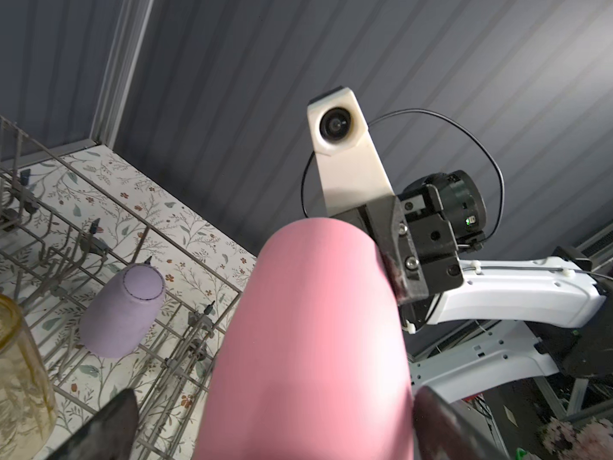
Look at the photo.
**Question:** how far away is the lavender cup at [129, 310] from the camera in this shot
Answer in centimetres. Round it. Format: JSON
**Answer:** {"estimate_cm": 29}

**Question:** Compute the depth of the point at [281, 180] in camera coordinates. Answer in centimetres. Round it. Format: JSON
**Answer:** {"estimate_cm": 68}

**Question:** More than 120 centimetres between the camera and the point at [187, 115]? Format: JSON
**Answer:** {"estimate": false}

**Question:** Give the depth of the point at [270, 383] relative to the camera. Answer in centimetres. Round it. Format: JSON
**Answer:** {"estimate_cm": 8}

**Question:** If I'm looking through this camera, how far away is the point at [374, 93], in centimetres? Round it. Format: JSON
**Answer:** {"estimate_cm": 59}

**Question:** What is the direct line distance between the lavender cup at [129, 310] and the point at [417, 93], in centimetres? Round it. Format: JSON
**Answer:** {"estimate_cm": 59}

